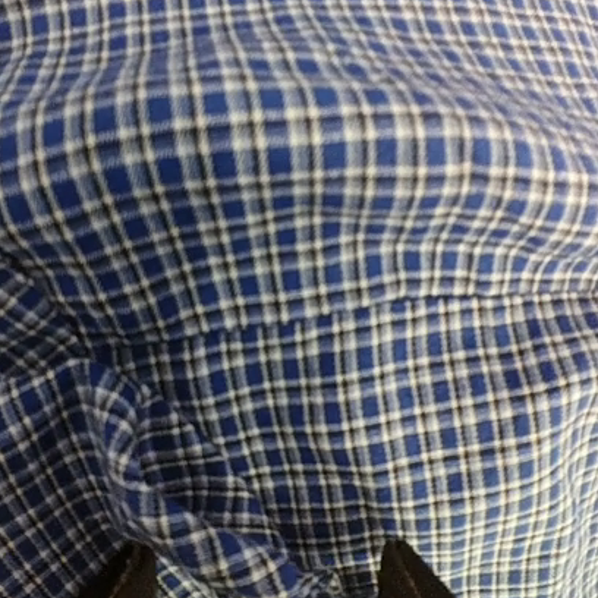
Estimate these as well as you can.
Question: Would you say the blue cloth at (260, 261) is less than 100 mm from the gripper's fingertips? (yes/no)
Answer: yes

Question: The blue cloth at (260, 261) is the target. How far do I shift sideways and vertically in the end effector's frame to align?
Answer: left 1 mm; up 60 mm

